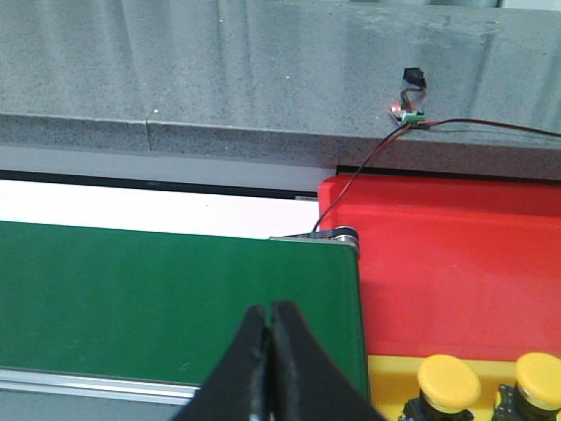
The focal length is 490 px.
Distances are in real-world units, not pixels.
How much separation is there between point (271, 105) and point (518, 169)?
28.9cm

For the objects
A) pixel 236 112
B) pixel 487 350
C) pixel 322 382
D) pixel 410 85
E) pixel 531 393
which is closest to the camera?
pixel 322 382

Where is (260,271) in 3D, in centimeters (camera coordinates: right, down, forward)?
(-1.7, 4.9, 39.5)

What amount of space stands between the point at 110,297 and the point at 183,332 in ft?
0.222

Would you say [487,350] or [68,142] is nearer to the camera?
[487,350]

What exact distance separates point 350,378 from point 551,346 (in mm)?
219

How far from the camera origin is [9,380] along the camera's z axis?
0.318 meters

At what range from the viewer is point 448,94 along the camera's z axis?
0.646 metres

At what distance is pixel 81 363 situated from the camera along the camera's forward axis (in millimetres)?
320

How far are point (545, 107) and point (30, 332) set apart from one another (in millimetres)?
611

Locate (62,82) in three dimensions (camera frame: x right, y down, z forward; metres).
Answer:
(-0.282, -0.166, 0.628)

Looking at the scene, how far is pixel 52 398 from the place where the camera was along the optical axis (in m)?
0.355

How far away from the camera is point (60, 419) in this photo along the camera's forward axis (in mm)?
355

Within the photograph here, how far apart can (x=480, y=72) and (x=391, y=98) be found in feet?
0.585

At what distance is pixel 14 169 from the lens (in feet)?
2.026

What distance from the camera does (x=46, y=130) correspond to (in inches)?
22.08

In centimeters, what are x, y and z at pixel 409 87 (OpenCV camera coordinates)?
(16.8, -16.2, 64.9)

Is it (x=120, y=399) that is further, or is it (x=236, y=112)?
(x=236, y=112)

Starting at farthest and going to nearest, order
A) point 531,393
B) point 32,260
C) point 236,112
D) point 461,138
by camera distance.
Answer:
point 236,112
point 461,138
point 32,260
point 531,393

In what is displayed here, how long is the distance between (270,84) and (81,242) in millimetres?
344

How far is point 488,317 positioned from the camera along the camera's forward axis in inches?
18.02

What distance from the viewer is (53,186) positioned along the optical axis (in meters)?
0.607

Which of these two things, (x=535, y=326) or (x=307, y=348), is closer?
(x=307, y=348)
